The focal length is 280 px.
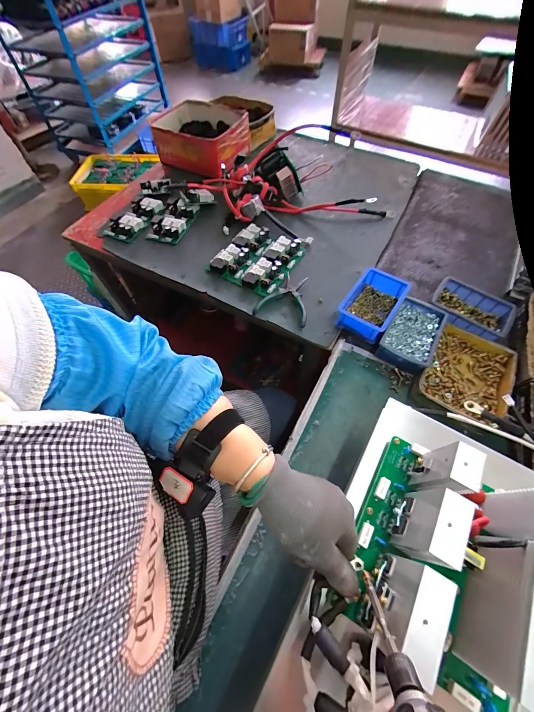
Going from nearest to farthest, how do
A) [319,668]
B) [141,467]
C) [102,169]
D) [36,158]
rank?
1. [141,467]
2. [319,668]
3. [102,169]
4. [36,158]

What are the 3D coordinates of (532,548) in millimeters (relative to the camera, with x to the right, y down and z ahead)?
(218, 158, 232)

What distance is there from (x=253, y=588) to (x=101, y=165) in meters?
2.33

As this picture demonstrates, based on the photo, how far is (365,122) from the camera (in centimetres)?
190.6

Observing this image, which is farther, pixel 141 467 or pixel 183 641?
pixel 183 641

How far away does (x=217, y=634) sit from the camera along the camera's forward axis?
362 millimetres

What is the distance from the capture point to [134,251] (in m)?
0.71

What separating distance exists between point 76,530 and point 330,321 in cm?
54.4

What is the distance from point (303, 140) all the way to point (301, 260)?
63.8cm

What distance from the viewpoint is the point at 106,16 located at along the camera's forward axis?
1.55 meters

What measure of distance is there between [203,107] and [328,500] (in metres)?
1.18

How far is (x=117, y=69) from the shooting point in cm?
178.6

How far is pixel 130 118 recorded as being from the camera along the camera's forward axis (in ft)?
6.62

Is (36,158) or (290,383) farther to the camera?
(36,158)

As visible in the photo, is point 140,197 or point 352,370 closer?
point 352,370

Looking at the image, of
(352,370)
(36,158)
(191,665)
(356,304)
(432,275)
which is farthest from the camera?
(36,158)

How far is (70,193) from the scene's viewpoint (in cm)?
195.3

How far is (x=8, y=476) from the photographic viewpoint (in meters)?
0.14

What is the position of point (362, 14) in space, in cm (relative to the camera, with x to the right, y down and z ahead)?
(59.7, -212.2, 175.4)

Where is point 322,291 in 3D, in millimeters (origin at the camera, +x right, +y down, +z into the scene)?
(128, -150, 650)

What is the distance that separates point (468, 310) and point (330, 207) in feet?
1.46

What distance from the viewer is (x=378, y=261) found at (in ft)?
2.32

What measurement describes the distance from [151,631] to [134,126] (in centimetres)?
275.8
